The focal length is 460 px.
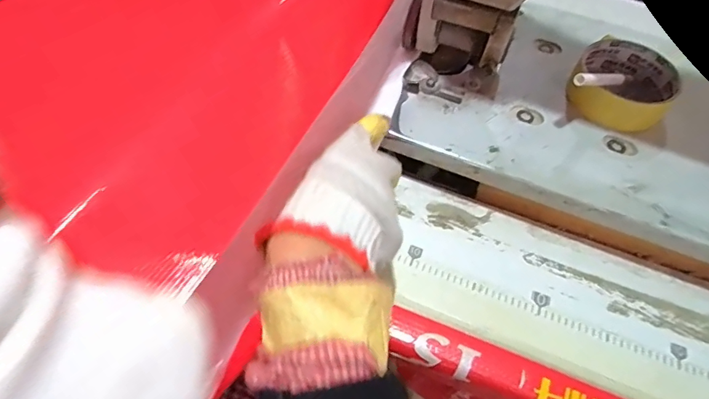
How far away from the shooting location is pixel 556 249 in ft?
1.230

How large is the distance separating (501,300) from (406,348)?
0.270 feet

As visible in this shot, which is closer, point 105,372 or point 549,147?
point 105,372

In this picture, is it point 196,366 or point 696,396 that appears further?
point 696,396

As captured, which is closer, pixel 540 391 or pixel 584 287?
pixel 540 391

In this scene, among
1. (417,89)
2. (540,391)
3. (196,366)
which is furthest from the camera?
(417,89)

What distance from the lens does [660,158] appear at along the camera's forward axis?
36.4 centimetres

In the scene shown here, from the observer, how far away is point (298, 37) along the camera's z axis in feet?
0.951

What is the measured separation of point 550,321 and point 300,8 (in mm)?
281

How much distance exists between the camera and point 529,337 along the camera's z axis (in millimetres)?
328

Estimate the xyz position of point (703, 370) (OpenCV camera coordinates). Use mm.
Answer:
(248, 121, 326)

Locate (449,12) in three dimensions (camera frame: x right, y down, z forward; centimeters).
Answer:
(7.2, -14.3, 34.9)

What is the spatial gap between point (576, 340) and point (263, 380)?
0.767 feet

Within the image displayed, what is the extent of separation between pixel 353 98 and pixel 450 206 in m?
0.122

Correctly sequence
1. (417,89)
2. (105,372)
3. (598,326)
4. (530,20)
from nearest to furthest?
(105,372), (598,326), (417,89), (530,20)

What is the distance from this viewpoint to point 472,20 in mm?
349

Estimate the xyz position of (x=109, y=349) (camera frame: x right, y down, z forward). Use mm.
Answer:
(-66, 41, 124)

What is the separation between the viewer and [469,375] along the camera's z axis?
318 mm

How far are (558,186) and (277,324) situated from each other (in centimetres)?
23.7

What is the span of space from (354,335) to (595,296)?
231 mm

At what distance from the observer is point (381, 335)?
227mm

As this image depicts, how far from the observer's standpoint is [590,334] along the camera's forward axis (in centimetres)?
33.5

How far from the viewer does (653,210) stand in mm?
335
